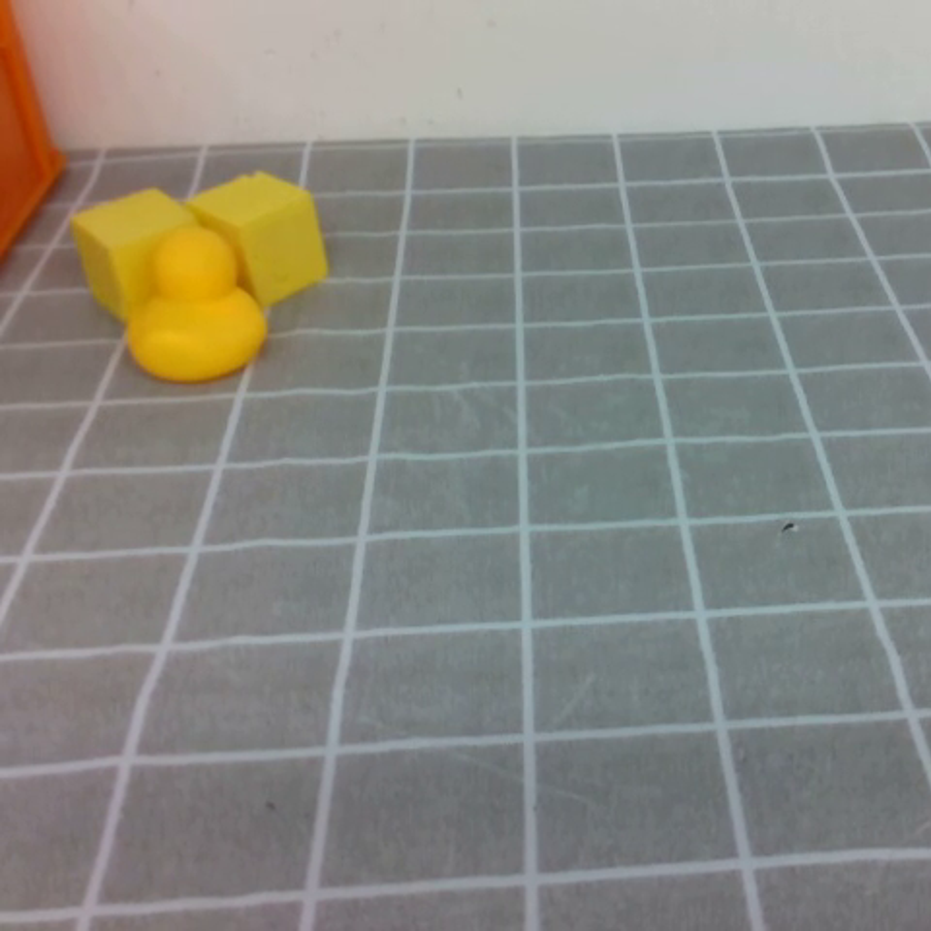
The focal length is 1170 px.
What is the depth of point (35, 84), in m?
0.559
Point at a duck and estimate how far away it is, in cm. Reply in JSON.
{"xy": [200, 330], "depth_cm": 42.3}
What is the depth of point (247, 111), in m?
0.580
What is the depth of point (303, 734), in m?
0.309
